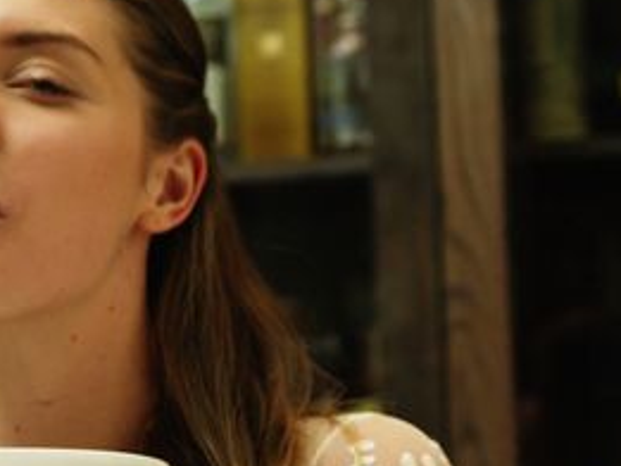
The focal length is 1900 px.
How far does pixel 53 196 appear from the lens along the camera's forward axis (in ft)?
4.41

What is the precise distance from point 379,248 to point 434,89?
17 cm

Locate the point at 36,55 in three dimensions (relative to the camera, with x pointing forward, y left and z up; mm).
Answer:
(1401, 203, 131)

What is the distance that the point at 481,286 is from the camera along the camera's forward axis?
1919 mm

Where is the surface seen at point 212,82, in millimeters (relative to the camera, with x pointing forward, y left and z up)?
(2130, 109, 170)

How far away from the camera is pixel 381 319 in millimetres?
1946

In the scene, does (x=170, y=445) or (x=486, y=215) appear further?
(x=486, y=215)

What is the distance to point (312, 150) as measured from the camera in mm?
2066

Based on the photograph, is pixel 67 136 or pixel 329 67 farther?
pixel 329 67

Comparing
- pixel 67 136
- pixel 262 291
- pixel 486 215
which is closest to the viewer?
pixel 67 136

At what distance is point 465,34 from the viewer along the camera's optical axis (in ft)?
6.37

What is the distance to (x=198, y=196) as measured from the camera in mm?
1553

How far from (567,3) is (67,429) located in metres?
0.82

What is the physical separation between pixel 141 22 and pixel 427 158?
0.52 meters

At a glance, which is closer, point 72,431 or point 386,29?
point 72,431

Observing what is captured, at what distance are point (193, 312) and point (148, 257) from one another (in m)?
0.07

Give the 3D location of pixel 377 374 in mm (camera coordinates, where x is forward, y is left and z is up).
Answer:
(1951, -68, -145)

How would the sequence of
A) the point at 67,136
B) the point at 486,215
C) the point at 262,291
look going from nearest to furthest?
the point at 67,136 → the point at 262,291 → the point at 486,215

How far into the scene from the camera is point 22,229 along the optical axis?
4.33 ft

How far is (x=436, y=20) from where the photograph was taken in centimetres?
195

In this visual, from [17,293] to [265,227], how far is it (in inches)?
31.1

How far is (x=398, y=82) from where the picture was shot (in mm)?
1955

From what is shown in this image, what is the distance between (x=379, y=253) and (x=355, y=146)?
13cm
